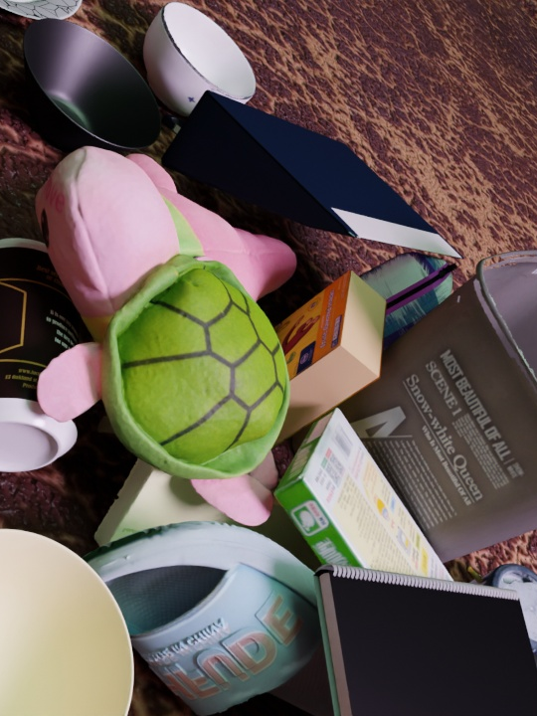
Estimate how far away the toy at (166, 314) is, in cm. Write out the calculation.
Edges: (75, 150), (263, 523)
Actual size ≈ 24.7 cm
Size in pixels = √((263 - 75)² + (523 - 150)²) = 418 px
Focal length ≈ 910 px
Distance from the camera = focal length × actual size / size in pixels = 910 × 24.7 / 418 = 53.8 cm
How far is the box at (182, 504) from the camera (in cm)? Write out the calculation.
Edges: (94, 538), (318, 562)
Actual size ≈ 15.1 cm
Size in pixels = √((318 - 94)² + (562 - 538)²) = 225 px
Distance from the camera = focal length × actual size / size in pixels = 910 × 15.1 / 225 = 61.1 cm
